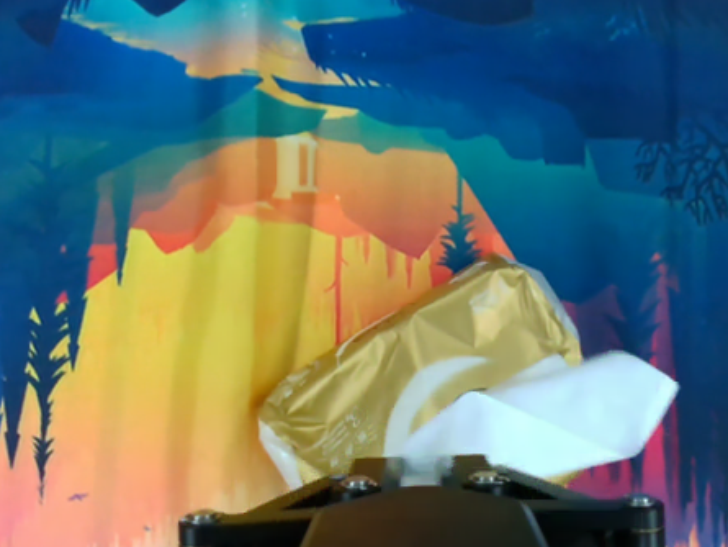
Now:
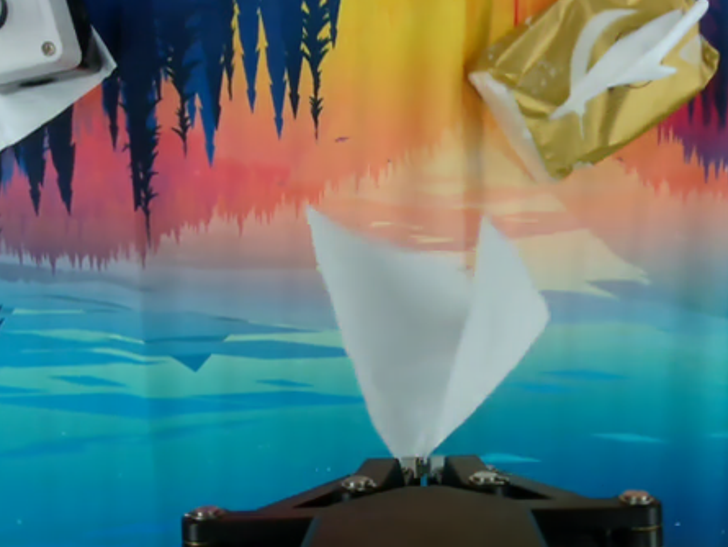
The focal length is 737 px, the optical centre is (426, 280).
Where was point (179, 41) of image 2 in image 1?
out of view
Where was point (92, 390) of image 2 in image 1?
out of view
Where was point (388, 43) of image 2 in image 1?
[151, 364]
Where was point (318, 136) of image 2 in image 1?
[43, 493]
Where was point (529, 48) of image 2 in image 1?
[336, 394]
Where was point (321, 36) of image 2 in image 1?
[55, 355]
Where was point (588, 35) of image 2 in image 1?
[411, 382]
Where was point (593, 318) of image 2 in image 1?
out of view
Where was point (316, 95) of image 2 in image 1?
[44, 435]
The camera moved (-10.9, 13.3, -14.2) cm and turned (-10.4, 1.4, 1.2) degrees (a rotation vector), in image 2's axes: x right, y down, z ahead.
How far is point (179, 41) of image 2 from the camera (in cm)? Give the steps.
In image 1: out of view, so can't triangulate
Depth by eye ≈ 47.0 cm
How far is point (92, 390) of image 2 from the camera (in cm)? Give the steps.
In image 1: out of view, so can't triangulate
Depth by eye ≈ 50.1 cm
